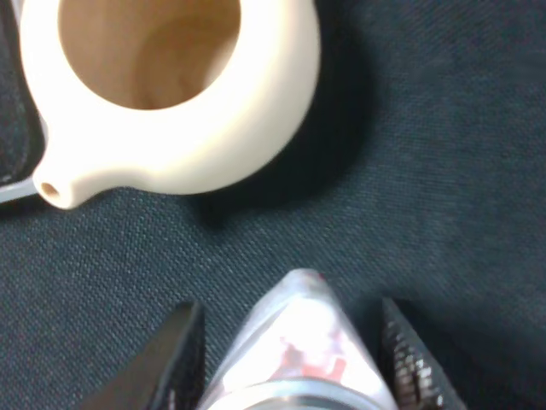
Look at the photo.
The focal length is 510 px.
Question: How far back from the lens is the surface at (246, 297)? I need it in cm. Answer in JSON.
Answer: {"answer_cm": 18.9}

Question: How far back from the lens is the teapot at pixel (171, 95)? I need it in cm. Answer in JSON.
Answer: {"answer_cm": 18.7}

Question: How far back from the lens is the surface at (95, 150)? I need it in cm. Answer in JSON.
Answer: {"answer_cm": 13.7}

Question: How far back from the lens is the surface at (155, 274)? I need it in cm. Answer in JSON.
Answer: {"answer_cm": 19.2}

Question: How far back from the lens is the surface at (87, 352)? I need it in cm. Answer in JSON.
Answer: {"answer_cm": 19.3}

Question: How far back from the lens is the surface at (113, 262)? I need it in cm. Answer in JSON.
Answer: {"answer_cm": 19.3}

